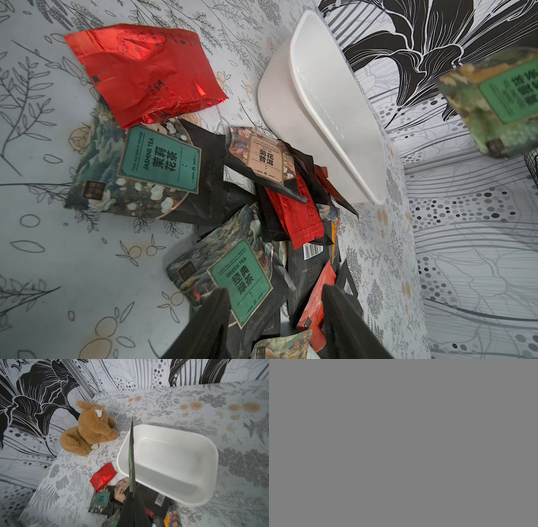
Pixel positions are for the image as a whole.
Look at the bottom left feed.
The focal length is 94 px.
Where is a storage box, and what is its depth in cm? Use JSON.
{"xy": [167, 460], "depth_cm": 29.8}
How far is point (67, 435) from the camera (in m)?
0.356
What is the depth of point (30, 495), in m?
0.480
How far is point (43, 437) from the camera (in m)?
0.487
